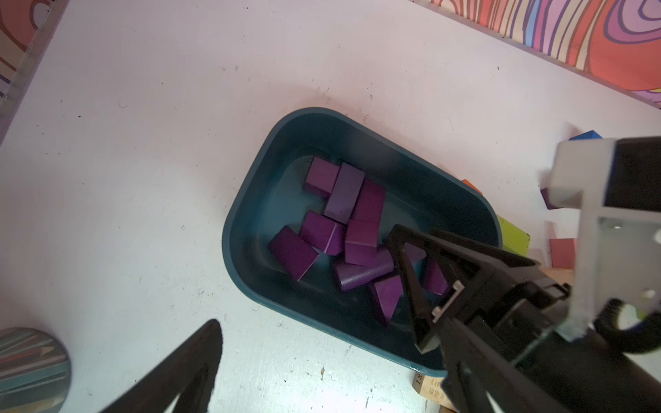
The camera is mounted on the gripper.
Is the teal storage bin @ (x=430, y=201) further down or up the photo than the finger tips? up
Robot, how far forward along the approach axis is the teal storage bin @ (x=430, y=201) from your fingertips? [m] about 0.180 meters
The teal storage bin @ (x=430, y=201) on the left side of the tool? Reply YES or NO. NO
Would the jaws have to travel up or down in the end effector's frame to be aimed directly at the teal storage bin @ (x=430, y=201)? down
